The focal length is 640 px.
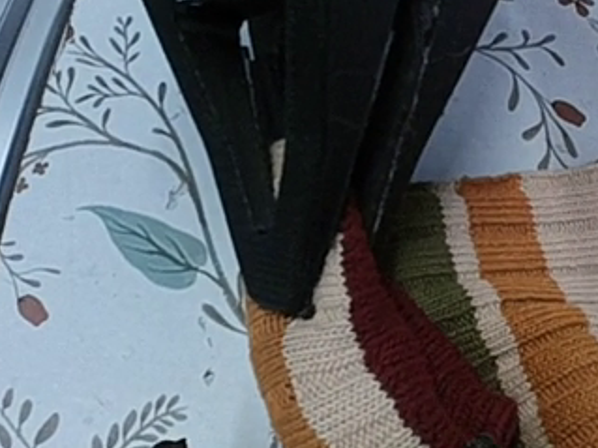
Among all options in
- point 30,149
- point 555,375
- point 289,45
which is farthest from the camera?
point 30,149

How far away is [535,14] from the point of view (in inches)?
7.73

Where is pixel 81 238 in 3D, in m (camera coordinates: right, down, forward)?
(-0.052, 0.004, 0.149)

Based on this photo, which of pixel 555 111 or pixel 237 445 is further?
pixel 555 111

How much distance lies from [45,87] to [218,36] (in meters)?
0.069

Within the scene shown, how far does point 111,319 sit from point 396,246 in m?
0.066

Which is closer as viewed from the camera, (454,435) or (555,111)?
(454,435)

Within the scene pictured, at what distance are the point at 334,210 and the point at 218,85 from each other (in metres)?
0.037

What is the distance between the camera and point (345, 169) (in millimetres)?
109

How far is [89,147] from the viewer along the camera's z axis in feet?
0.528

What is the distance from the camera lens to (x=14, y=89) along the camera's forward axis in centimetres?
16.8

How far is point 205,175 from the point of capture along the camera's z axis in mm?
160

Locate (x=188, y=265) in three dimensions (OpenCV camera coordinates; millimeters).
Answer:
(-26, 10, 149)

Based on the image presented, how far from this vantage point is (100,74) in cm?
17.2

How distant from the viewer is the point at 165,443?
0.094 meters

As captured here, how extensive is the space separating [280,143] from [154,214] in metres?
0.044

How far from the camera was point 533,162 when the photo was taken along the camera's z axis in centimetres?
16.8

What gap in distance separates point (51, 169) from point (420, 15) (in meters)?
0.101

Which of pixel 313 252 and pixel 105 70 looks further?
pixel 105 70

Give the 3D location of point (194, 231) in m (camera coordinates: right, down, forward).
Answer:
(-0.025, 0.002, 0.153)

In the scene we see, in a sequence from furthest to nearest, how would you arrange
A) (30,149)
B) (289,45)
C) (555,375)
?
(30,149) > (555,375) > (289,45)

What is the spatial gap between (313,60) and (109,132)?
8.4 cm

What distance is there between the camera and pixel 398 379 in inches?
4.29
